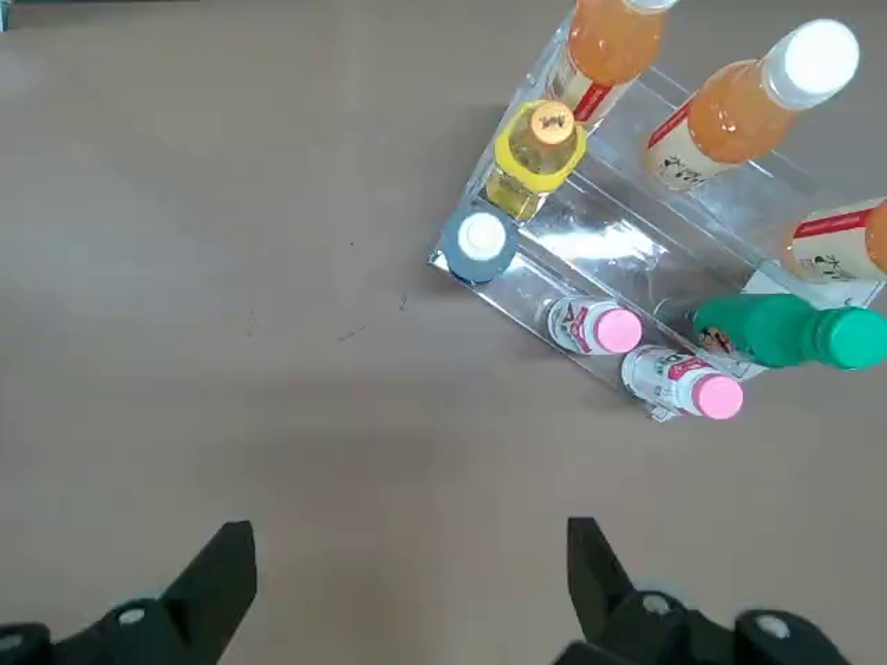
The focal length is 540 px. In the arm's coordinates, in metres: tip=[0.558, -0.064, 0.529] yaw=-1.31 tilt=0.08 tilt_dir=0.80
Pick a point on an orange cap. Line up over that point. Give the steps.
Orange cap: pixel (553, 121)
Spot straight below the gripper: (457, 358)
Error right in the image ≈ 0.072 m
Error up in the image ≈ 0.186 m
Image right, in the arm's axes = (cos(yaw), sin(yaw)) = (cos(-1.31), sin(-1.31)) = (0.258, -0.966)
Image up, in the arm's axes = (-sin(yaw), cos(yaw)) = (0.966, 0.258)
Move = error right * image right + error up * image up = 0.072 * (0.258, -0.966) + 0.186 * (0.966, 0.258) = (0.198, -0.022) m
New position = tip + move = (0.558, -0.064) + (0.198, -0.022) = (0.756, -0.086) m
Length of the move = sqrt(0.198^2 + (-0.022)^2) = 0.199 m
Lined up before the move (within 0.02 m)? 0.199 >= 0.02, so no
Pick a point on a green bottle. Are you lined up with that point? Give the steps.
Green bottle: pixel (783, 334)
Spot straight below the gripper: (457, 358)
Error right in the image ≈ 0.266 m
Error up in the image ≈ 0.040 m
Image right, in the arm's axes = (cos(yaw), sin(yaw)) = (cos(-1.31), sin(-1.31)) = (0.258, -0.966)
Image up, in the arm's axes = (-sin(yaw), cos(yaw)) = (0.966, 0.258)
Move = error right * image right + error up * image up = 0.266 * (0.258, -0.966) + 0.040 * (0.966, 0.258) = (0.107, -0.247) m
New position = tip + move = (0.558, -0.064) + (0.107, -0.247) = (0.665, -0.311) m
Length of the move = sqrt(0.107^2 + (-0.247)^2) = 0.269 m
Lined up (within 0.02 m)? 0.269 >= 0.02, so no
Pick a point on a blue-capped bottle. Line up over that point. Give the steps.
Blue-capped bottle: pixel (481, 240)
Spot straight below the gripper: (457, 358)
Error right in the image ≈ 0.026 m
Error up in the image ≈ 0.119 m
Image right, in the arm's axes = (cos(yaw), sin(yaw)) = (cos(-1.31), sin(-1.31)) = (0.258, -0.966)
Image up, in the arm's axes = (-sin(yaw), cos(yaw)) = (0.966, 0.258)
Move = error right * image right + error up * image up = 0.026 * (0.258, -0.966) + 0.119 * (0.966, 0.258) = (0.122, 0.006) m
New position = tip + move = (0.558, -0.064) + (0.122, 0.006) = (0.680, -0.058) m
Length of the move = sqrt(0.122^2 + 0.006^2) = 0.122 m
Lined up before the move (within 0.02 m)? 0.122 >= 0.02, so no
